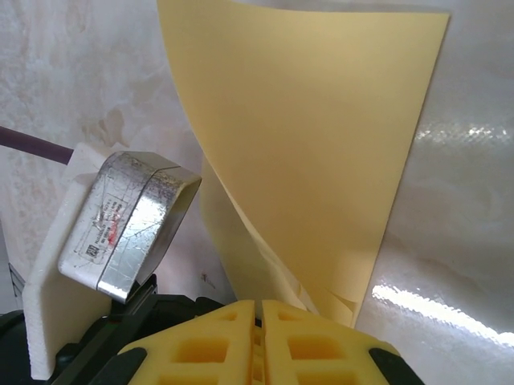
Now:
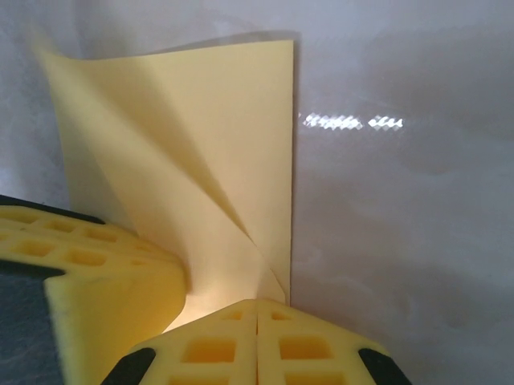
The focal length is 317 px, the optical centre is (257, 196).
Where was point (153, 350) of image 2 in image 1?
on the gripper
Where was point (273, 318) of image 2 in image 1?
on the gripper
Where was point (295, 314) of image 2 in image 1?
on the gripper
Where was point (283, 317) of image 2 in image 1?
on the gripper
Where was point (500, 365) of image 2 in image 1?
out of view
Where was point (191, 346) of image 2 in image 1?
on the gripper
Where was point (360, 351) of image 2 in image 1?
on the gripper
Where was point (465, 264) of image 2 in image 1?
out of view
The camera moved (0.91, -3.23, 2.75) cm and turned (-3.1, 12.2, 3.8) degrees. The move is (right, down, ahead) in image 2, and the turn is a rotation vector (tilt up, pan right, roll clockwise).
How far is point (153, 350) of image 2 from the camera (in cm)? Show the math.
In image 1: it moves with the camera, so can't triangulate
Estimated depth: about 6.3 cm
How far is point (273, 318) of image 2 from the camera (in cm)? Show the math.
In image 1: it moves with the camera, so can't triangulate
Estimated depth: about 7.9 cm
